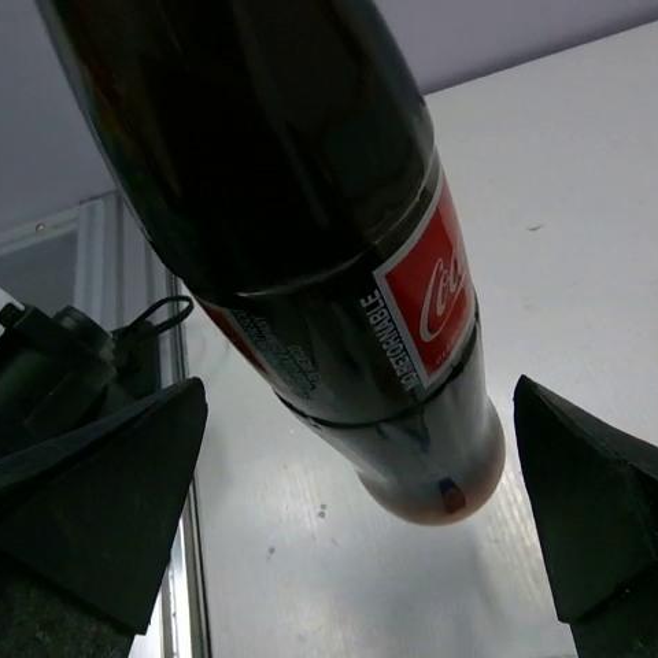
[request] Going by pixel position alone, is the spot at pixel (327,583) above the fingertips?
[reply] No.
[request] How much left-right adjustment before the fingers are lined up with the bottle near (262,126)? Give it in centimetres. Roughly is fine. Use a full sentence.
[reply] Compared with the fingertips, the bottle near (262,126) sits off to the side by 1 centimetre left.
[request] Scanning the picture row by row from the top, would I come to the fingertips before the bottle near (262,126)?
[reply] No.
